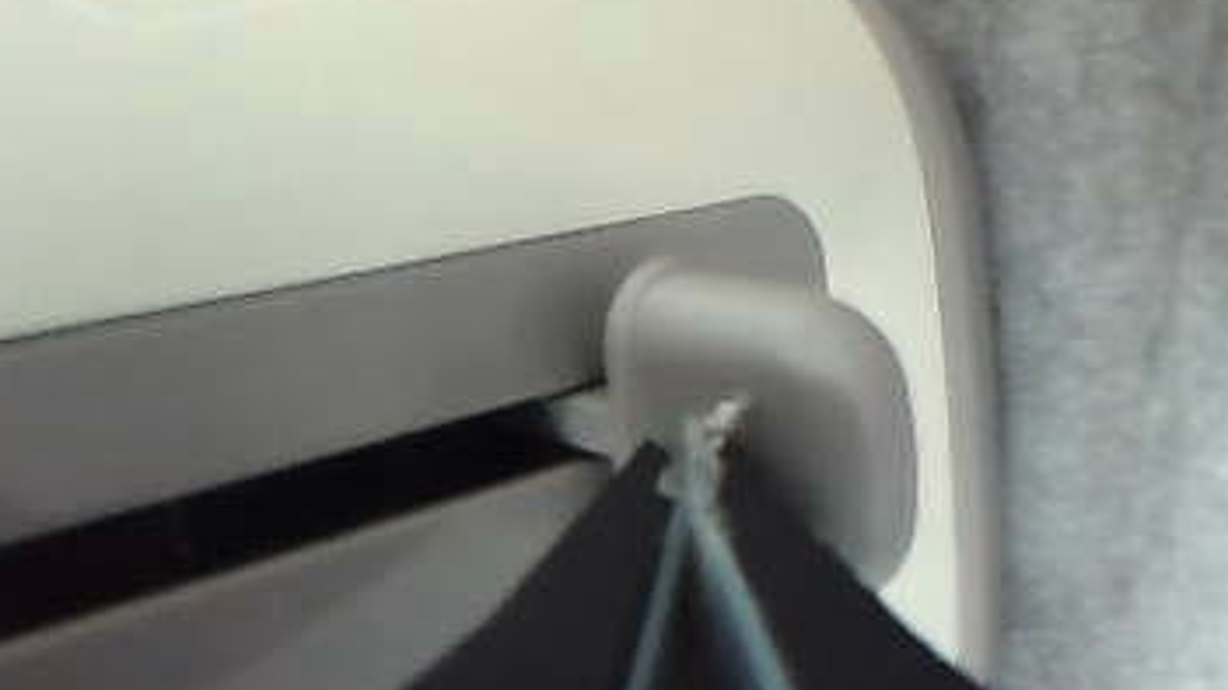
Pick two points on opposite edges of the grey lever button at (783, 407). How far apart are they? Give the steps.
Physical span: about 3.2 cm
Endpoints: (608, 318), (910, 472)
Apparent span = sqrt((910 - 608)^2 + (472 - 318)^2) = 339 px
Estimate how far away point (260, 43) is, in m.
0.134
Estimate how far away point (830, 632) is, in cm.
9.6
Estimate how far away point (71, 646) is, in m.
0.114
